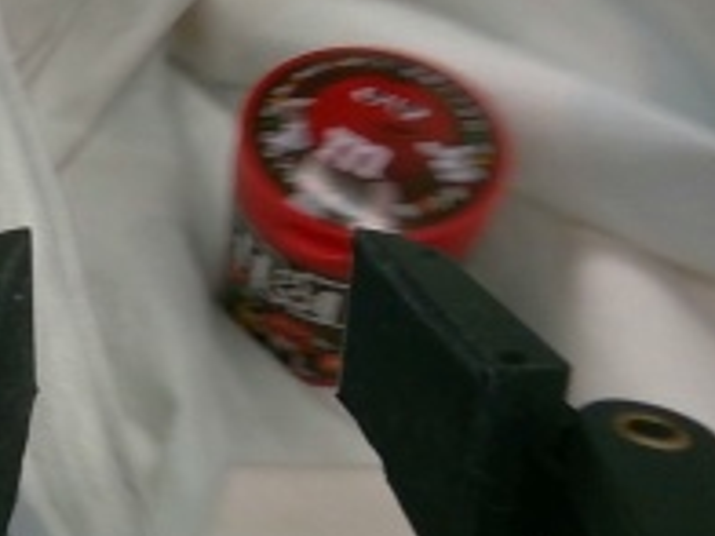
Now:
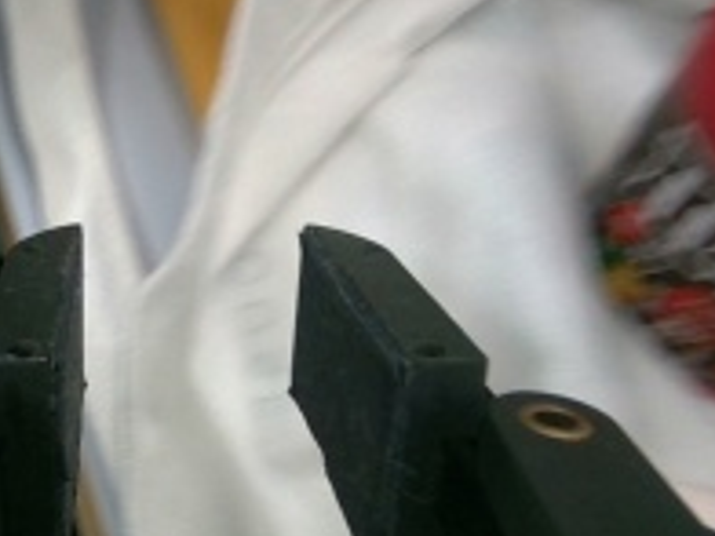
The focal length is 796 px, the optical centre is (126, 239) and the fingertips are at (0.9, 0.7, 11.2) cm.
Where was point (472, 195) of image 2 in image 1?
[127, 274]
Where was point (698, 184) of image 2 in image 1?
[252, 241]
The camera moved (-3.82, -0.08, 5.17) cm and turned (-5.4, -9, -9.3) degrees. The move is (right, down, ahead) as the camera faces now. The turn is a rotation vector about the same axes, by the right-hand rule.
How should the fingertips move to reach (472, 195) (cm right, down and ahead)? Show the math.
In image 1: (127, 274)
Lens distortion: small
Corrected for the turn = (127, 274) rotated by (5.4, 9, 9.3) degrees = (253, 209)
Parallax in x = 253 - 472 = -219 px
Pixels from centre = 253 - 126 = 127 px
Depth = (focal length * move right - pixels from centre * move ahead) / parallax = (796 * (-3.82) - 127 * 5.17) / (-219) = (-3040.72 - 656.59) / (-219) = -3697.31 / (-219) = 16.9 cm
Right of the camera = (x - centre x) * depth / focal length = (472 - 126) * 16.9 / 796 = 7.3 cm
Down from the camera = (y - centre y) * depth / focal length = (195 - 239) * 16.9 / 796 = -0.9 cm
Offset = (right, down, depth) - fingertips = (7.3, -0.9, 16.9) - (0.9, 0.7, 11.2) = (6.4, -1.6, 5.7) cm
If I closed now, would that point be between the fingertips? no
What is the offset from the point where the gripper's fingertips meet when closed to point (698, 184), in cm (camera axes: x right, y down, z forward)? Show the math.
In image 1: (252, 241)
Lens distortion: small
Corrected for the turn = (252, 241) rotated by (5.4, 9, 9.3) degrees = (389, 196)
Parallax in x = 389 - 698 = -309 px
Pixels from centre = 389 - 126 = 263 px
Depth = (focal length * move right - pixels from centre * move ahead) / parallax = (796 * (-3.82) - 263 * 5.17) / (-309) = (-3040.72 - 1359.71) / (-309) = -4400.43 / (-309) = 14.2 cm
Right of the camera = (x - centre x) * depth / focal length = (698 - 126) * 14.2 / 796 = 10.2 cm
Down from the camera = (y - centre y) * depth / focal length = (184 - 239) * 14.2 / 796 = -1.0 cm
Offset = (right, down, depth) - fingertips = (10.2, -1.0, 14.2) - (0.9, 0.7, 11.2) = (9.3, -1.7, 3.0) cm
If I closed now, would that point be between the fingertips? no
